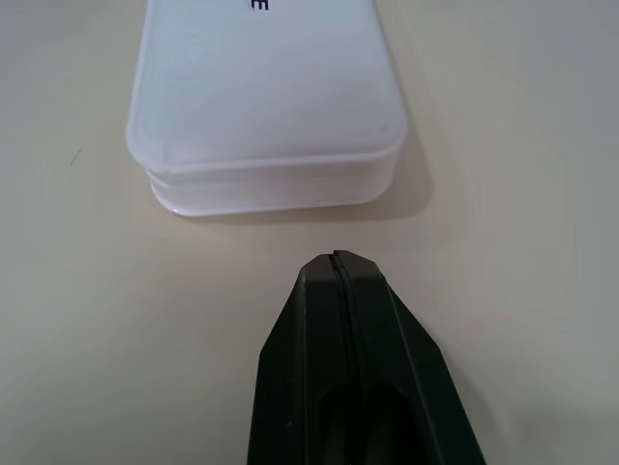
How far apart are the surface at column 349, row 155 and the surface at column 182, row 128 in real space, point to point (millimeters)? 44 millimeters.
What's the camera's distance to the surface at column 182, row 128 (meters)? 0.099 meters.
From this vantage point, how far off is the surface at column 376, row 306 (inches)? 2.6 inches.
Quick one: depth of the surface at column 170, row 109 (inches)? 4.0 inches.
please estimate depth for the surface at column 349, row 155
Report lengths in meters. 0.097 meters.
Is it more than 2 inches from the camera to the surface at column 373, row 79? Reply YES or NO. YES.
